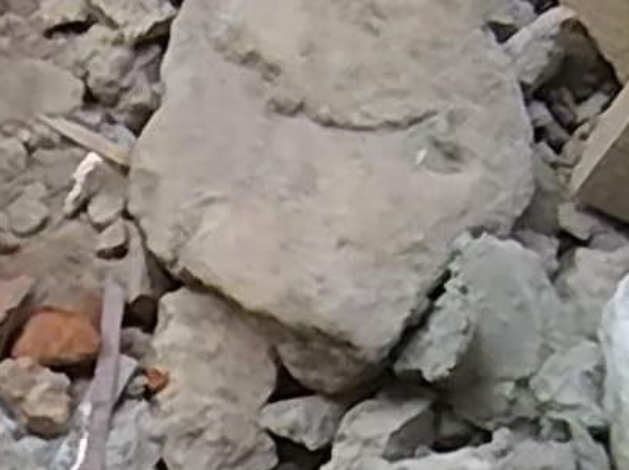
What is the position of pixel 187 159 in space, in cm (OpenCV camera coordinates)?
(-5.7, -3.4, 52.2)

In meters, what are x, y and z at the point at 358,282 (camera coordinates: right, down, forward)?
(0.016, 0.018, 0.434)

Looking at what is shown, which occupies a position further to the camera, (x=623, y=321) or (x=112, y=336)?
(x=112, y=336)

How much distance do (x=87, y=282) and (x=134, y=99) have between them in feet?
0.33

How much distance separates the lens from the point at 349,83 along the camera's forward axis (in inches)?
18.73

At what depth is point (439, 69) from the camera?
0.48 metres

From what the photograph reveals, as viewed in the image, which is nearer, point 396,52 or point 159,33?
point 396,52

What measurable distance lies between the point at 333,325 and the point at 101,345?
0.13 meters

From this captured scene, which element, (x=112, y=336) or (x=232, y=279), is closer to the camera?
(x=232, y=279)

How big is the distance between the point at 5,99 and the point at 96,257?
0.10 meters

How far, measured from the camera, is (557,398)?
421 millimetres

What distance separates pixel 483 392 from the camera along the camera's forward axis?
0.45 m

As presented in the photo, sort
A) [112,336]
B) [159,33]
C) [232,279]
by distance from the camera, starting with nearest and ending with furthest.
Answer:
[232,279] < [112,336] < [159,33]

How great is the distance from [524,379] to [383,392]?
6.5 cm

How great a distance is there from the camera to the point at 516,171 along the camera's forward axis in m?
0.47

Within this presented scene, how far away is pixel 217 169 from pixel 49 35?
14.7 cm

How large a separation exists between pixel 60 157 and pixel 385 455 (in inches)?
8.85

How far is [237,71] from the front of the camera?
1.687 ft

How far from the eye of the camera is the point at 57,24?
1.963 feet

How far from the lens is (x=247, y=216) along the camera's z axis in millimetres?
479

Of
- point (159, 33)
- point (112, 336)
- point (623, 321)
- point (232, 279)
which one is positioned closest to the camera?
point (623, 321)

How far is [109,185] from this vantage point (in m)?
0.55

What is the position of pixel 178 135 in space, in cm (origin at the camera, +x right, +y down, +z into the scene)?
(-6.3, -4.6, 53.2)
